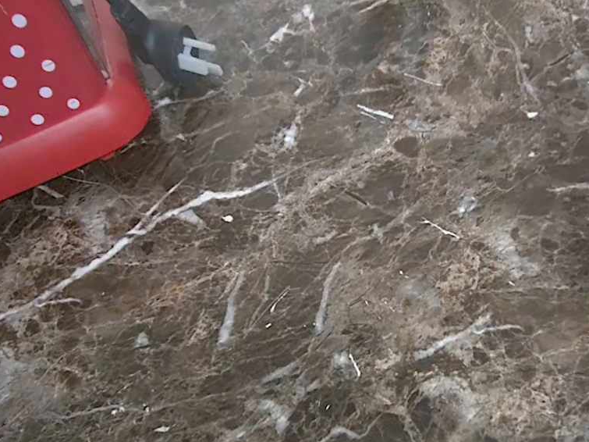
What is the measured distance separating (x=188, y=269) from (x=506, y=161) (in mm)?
206

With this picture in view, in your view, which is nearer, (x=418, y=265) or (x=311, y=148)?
(x=418, y=265)

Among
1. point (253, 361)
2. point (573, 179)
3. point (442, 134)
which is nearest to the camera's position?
point (253, 361)

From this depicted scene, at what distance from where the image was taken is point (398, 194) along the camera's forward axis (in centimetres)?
32.5

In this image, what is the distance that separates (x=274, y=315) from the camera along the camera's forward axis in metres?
0.297

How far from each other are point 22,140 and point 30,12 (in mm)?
70

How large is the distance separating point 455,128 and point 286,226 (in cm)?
12.7

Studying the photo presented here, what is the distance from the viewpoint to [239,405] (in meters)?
0.274

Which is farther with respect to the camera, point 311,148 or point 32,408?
point 311,148

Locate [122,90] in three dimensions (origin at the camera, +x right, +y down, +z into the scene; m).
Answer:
(-0.101, -0.072, 0.356)

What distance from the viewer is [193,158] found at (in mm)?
365

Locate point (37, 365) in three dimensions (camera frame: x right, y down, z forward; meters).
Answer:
(-0.137, 0.076, 0.307)

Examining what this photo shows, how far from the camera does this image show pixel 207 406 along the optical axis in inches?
10.91

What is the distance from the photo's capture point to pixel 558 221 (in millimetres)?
295

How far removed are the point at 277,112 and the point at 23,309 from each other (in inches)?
7.54

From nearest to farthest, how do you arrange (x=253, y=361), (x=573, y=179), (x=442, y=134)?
(x=253, y=361)
(x=573, y=179)
(x=442, y=134)

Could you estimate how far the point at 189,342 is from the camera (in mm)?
298

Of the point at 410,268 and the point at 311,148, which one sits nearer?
the point at 410,268

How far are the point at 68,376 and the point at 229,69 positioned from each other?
0.722 ft

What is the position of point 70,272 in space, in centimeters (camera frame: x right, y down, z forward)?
(-12.9, 3.1, 33.5)

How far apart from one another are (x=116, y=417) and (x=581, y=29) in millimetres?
386

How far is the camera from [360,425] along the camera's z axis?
0.257m

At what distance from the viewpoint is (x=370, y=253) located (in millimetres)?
307
